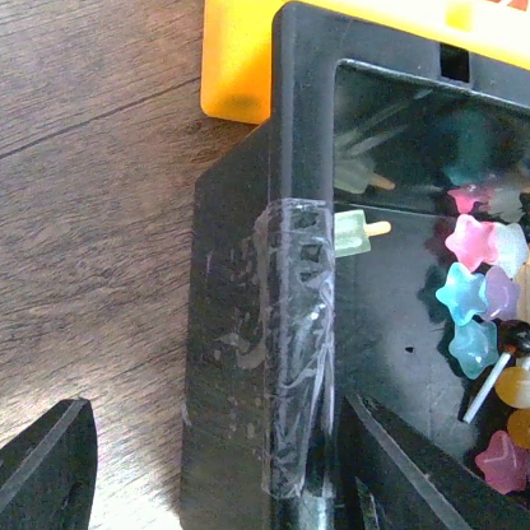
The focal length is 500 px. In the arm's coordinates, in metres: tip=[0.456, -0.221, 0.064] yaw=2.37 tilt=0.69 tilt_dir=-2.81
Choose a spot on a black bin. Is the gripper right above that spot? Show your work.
Black bin: pixel (296, 329)
Spot straight below the gripper: (218, 427)
Gap right in the image ~ 0.002 m
Gap up in the image ~ 0.018 m
Image right, in the arm's axes = (cos(yaw), sin(yaw)) = (cos(2.37), sin(2.37)) = (-0.717, 0.697)
Image up, in the arm's axes = (-sin(yaw), cos(yaw)) = (-0.697, -0.717)
Move = gap right * image right + gap up * image up = 0.002 * (-0.717, 0.697) + 0.018 * (-0.697, -0.717) = (-0.014, -0.012) m
New position = tip + move = (0.456, -0.221) + (-0.014, -0.012) = (0.442, -0.233) m
Distance to move = sqrt((-0.014)**2 + (-0.012)**2) = 0.018 m
Lined up (within 0.02 m)? 0.018 < 0.02, so yes
